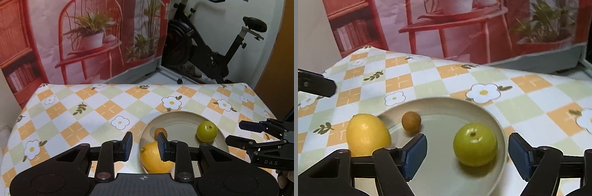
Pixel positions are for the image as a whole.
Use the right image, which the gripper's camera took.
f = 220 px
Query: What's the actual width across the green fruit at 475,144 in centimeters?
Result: 4.7 centimeters
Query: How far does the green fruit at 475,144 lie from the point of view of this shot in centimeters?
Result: 21.9 centimeters
